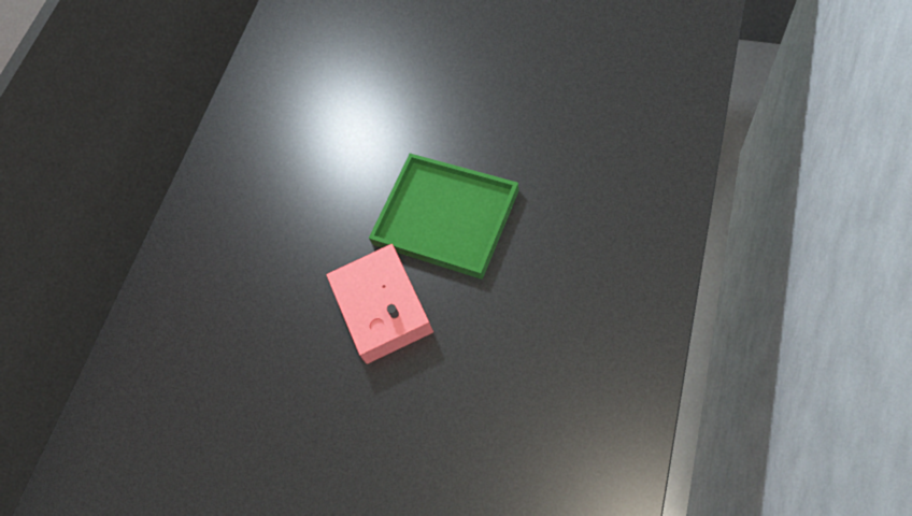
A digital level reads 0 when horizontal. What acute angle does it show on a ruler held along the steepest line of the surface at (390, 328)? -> 0 degrees
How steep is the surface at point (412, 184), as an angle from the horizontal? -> 0 degrees
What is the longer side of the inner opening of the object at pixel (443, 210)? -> 15cm
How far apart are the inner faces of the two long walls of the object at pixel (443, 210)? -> 13cm
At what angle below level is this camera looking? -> 64 degrees
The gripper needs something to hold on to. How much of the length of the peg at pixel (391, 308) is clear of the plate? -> 2cm
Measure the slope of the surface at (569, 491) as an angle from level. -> 0 degrees
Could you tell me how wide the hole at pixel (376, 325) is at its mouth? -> 2cm
